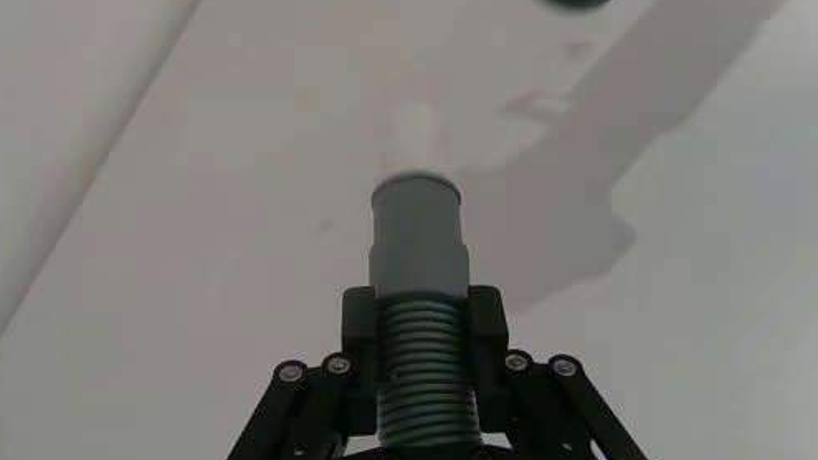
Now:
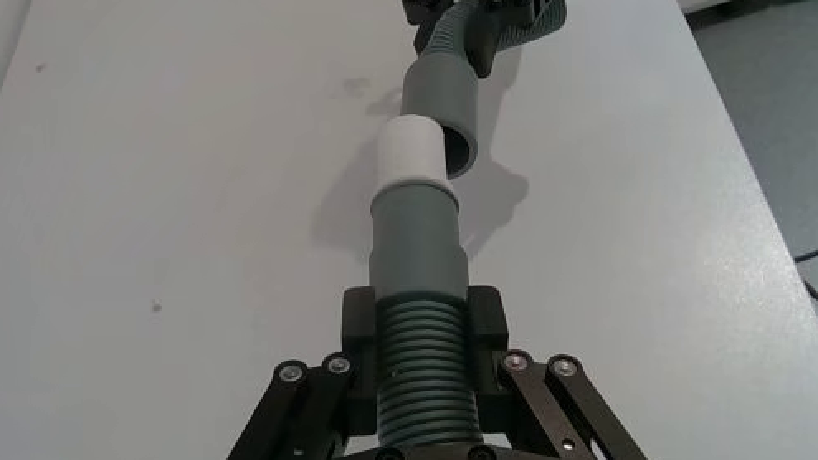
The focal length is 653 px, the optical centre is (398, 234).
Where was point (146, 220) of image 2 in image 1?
[340, 143]
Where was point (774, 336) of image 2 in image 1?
out of view
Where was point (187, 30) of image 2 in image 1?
out of view
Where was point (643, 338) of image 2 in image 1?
out of view
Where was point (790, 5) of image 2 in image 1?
out of view
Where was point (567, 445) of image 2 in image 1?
on the gripper
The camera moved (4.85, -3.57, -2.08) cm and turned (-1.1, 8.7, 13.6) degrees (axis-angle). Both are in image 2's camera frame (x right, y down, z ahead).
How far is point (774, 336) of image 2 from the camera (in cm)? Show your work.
In image 1: out of view, so can't triangulate
Depth by eye ≈ 28.4 cm
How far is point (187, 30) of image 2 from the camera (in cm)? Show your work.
In image 1: out of view, so can't triangulate
Depth by eye ≈ 50.8 cm
